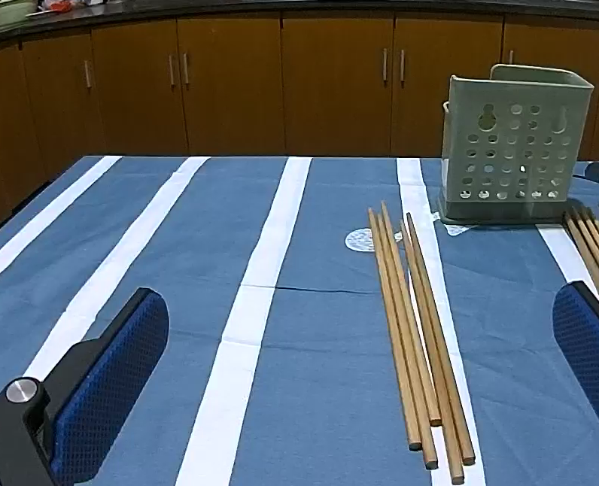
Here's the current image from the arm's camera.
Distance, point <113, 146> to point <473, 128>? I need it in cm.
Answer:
approximately 171.1 centimetres
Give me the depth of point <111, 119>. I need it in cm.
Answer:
approximately 172.2 centimetres
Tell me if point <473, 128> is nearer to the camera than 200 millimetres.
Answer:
nope
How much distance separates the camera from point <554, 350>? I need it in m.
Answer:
approximately 0.284 metres
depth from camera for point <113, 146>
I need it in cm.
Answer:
approximately 178.7 centimetres
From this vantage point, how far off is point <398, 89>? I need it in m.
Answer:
approximately 1.521 metres
